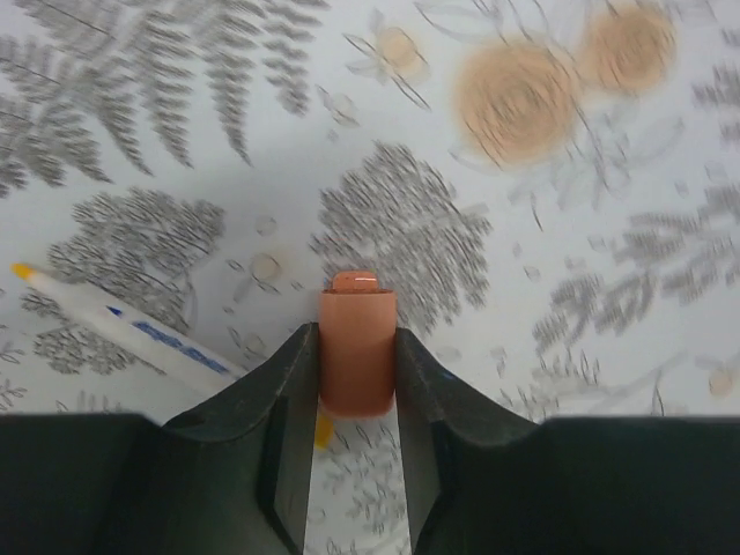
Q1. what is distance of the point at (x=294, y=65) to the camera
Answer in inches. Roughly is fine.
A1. Approx. 5 inches

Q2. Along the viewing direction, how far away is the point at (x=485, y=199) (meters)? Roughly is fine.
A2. Approx. 0.15 meters

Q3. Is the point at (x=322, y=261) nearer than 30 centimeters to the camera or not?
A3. Yes

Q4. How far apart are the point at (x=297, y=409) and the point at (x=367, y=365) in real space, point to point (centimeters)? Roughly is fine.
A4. Approx. 5 centimeters

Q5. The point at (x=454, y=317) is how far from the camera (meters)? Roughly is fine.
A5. Approx. 0.15 meters

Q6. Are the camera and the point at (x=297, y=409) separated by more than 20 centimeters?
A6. No

